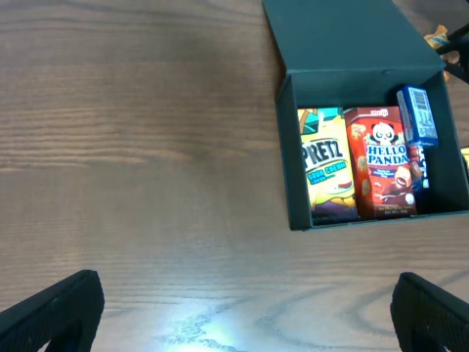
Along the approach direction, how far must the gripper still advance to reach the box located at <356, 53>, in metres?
around 0.353 metres

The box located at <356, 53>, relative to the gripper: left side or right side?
right

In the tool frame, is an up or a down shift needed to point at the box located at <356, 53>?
up

